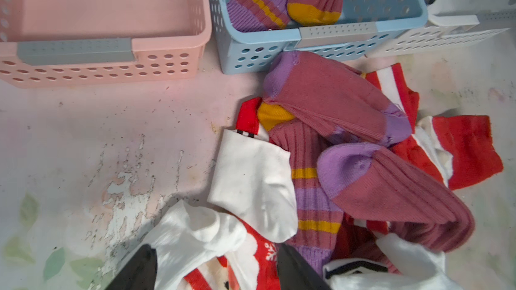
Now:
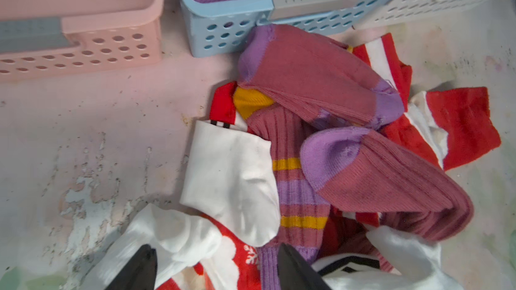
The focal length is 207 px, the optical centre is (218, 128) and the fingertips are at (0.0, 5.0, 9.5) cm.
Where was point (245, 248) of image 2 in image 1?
[265, 245]
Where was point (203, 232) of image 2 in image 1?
[231, 226]
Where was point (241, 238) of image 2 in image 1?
[264, 235]
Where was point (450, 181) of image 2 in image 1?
[453, 196]
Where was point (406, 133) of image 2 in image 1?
[414, 152]
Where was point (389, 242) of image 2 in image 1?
[397, 247]
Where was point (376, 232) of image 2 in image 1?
[385, 239]
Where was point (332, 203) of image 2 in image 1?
[345, 210]
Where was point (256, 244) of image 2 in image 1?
[278, 240]
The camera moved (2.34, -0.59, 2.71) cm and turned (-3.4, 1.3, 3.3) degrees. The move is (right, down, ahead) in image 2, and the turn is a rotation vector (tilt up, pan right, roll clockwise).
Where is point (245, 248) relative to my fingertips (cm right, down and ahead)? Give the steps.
Match in image 1: (265, 245)
Lens distortion: small
Without the rotation = (265, 245) rotated by (3.4, -1.3, -3.3) degrees = (265, 226)
Disparity in y = 226 - 248 = -22 px
Pixels from centre = 226 - 128 = 98 px
Depth = (focal length * move down - pixels from centre * move ahead) / disparity = (207 * (-0.59) - 98 * 2.71) / (-22) = (-122.13 - 265.58) / (-22) = -387.71 / (-22) = 17.6 cm
Right of the camera ~ 2.4 cm
Down from the camera ~ 9.5 cm
Offset = (right, down, depth) - fingertips = (2.4, 9.5, 17.6) - (0.0, 5.0, 9.5) = (2.4, 4.5, 8.1) cm
Between the fingers? no
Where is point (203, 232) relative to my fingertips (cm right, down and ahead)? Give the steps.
Match in image 1: (231, 226)
Lens distortion: small
Without the rotation = (231, 226) rotated by (3.4, -1.3, -3.3) degrees = (231, 210)
Disparity in x = 231 - 203 = 28 px
Pixels from centre = 231 - 218 = 13 px
Depth = (focal length * move right - pixels from centre * move ahead) / disparity = (207 * 2.34 - 13 * 2.71) / 28 = (484.38 - 35.23) / 28 = 449.15 / 28 = 16.0 cm
Right of the camera ~ -1.1 cm
Down from the camera ~ 7.5 cm
Offset = (right, down, depth) - fingertips = (-1.1, 7.5, 16.0) - (0.0, 5.0, 9.5) = (-1.1, 2.5, 6.5) cm
Between the fingers? no
